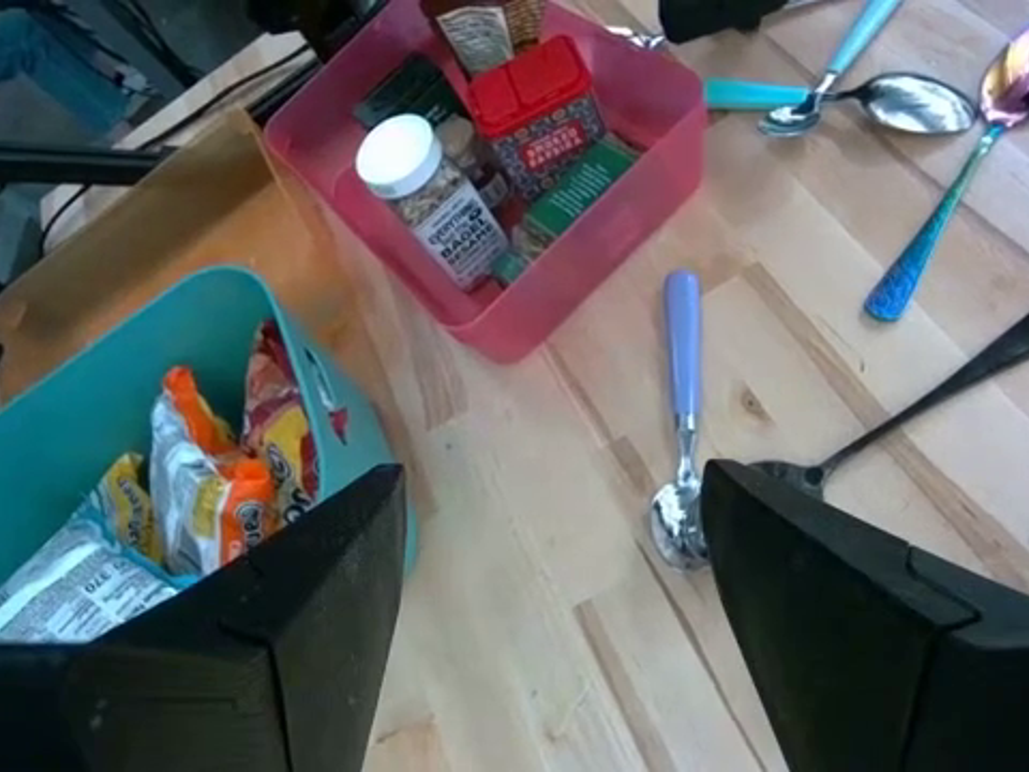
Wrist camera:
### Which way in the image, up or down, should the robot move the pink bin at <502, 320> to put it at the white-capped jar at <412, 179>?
up

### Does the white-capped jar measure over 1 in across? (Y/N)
Y.

